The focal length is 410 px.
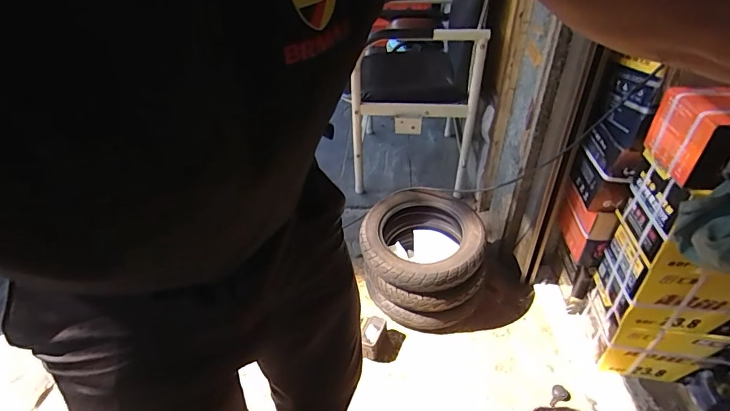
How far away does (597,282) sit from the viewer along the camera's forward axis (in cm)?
112.2

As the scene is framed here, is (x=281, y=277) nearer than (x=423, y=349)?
Yes

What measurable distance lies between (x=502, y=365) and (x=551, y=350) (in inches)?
6.06

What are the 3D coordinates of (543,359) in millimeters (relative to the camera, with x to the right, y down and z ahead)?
(502, 434, 1160)

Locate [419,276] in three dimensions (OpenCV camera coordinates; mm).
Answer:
(150, 194, 1131)

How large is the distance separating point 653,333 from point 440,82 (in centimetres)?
97.5

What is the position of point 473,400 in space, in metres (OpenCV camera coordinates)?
(0.290, 0.524, 1.105)

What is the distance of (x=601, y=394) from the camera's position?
105.2 centimetres

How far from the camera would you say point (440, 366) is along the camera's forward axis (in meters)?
1.18

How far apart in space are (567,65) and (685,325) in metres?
0.67

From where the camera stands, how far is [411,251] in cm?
137.4

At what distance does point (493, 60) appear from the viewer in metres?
1.34

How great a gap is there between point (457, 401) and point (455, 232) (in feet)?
1.57

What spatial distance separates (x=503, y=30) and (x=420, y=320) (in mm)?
923

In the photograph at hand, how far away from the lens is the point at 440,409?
109.4 cm

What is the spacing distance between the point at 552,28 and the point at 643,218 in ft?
1.62

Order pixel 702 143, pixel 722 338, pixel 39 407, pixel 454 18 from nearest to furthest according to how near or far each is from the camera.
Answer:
1. pixel 702 143
2. pixel 722 338
3. pixel 39 407
4. pixel 454 18

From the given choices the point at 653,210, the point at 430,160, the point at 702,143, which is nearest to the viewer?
the point at 702,143

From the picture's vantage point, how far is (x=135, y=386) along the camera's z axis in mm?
421

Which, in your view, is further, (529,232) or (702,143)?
(529,232)

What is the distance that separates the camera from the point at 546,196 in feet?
3.84

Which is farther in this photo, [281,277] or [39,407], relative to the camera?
[39,407]

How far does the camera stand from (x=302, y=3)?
0.665ft
